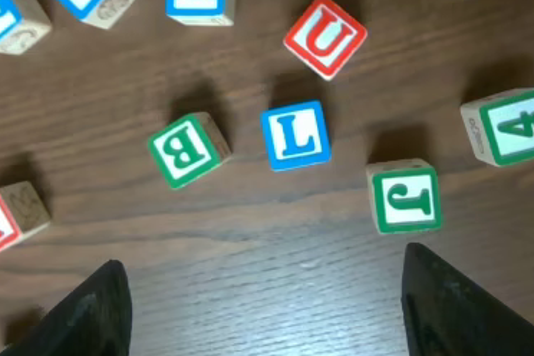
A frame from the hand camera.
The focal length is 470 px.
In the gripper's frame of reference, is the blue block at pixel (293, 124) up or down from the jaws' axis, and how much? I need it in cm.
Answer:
Down 2.5 centimeters.
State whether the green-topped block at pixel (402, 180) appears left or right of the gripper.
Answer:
Right.
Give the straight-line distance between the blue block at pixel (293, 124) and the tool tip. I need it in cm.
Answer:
14.0 centimeters.
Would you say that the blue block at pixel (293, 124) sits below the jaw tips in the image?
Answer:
No.
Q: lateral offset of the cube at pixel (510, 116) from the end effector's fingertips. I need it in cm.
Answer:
Right 11.9 centimeters.
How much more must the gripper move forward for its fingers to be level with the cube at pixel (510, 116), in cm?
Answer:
12.5 centimeters.
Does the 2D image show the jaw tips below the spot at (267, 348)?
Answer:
No.
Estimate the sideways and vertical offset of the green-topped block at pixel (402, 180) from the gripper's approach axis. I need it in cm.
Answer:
Right 7.1 centimeters, down 4.7 centimeters.
